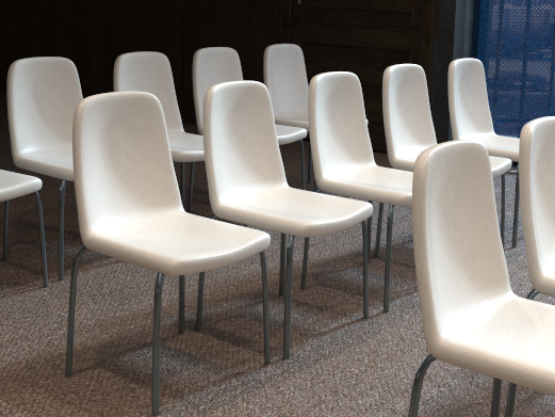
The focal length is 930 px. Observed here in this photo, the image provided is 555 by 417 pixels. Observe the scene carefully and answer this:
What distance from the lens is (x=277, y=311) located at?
146 inches

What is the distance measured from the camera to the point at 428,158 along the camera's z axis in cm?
218

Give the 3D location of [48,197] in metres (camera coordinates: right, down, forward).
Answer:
(-1.32, -0.07, 5.46)

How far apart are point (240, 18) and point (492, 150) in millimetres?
3557

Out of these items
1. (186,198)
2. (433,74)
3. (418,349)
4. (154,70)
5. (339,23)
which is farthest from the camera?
(339,23)

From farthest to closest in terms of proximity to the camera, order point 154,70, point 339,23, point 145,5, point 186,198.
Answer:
point 145,5 → point 339,23 → point 186,198 → point 154,70

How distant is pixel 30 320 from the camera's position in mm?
3569

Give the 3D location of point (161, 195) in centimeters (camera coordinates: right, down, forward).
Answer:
(-40, -5, 325)

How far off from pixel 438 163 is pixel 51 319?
1891mm

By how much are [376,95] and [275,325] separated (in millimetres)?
3803

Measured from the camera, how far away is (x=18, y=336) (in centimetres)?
341

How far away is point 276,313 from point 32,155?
138 cm

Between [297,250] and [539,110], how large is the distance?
8.95 ft

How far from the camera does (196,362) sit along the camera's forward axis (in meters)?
3.22

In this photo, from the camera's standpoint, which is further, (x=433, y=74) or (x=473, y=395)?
(x=433, y=74)

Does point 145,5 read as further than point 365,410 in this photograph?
Yes

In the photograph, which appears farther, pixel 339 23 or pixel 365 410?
pixel 339 23

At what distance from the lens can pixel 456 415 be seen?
286 centimetres

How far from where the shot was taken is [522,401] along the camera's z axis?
2.96 m

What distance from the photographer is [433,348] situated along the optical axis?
2.18m

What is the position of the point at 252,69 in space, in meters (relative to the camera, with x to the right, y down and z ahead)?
(-0.20, -1.15, 7.70)

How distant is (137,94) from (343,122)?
1.20 m

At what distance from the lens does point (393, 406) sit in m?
2.92
